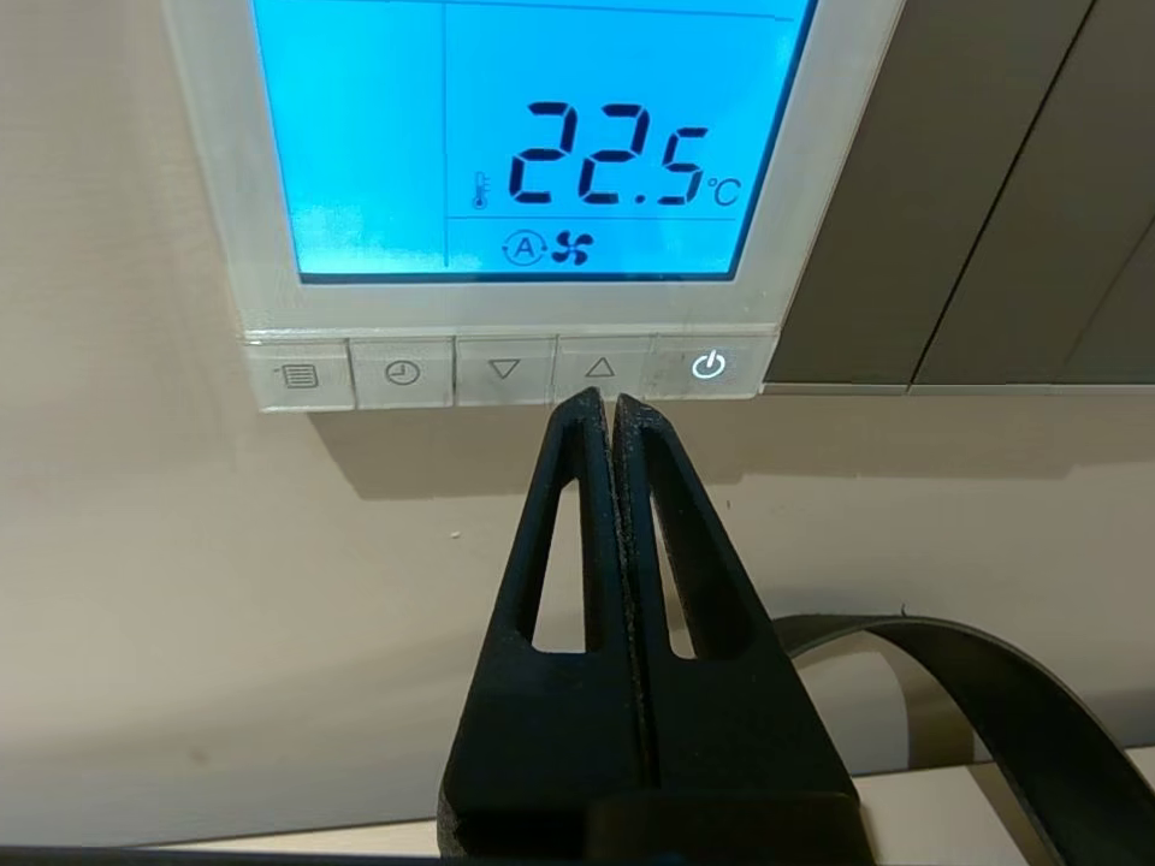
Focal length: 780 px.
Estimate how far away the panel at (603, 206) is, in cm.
10.9
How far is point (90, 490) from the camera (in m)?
0.163
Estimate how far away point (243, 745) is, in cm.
25.7
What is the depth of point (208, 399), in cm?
14.9
